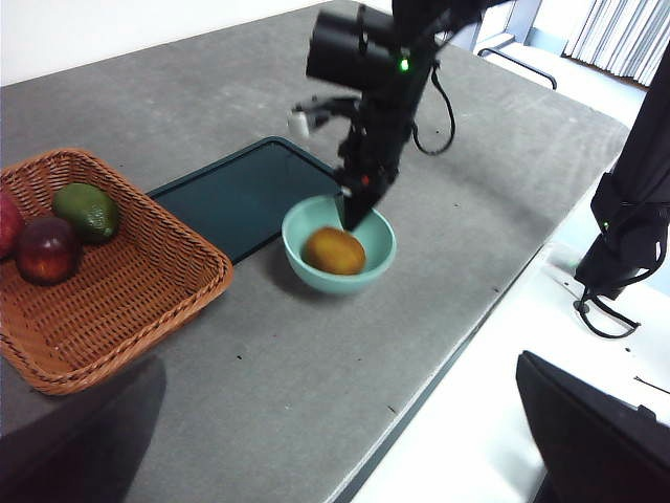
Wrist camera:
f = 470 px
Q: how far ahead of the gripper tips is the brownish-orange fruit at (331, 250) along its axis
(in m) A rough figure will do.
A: 0.39 meters
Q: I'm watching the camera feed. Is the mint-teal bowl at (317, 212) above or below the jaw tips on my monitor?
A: Above
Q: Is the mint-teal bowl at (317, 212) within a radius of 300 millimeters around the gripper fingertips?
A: No
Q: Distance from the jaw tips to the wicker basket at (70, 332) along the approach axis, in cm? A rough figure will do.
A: 30 centimeters
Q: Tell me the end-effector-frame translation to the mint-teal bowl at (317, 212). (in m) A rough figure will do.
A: 0.03 meters left / 0.08 meters down / 0.44 meters forward
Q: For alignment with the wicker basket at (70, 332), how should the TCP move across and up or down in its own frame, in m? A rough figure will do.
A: 0.26 meters left / 0.16 meters down
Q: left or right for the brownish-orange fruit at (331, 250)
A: Left
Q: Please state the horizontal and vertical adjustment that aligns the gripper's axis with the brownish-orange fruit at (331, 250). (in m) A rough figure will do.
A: 0.01 meters left / 0.11 meters down
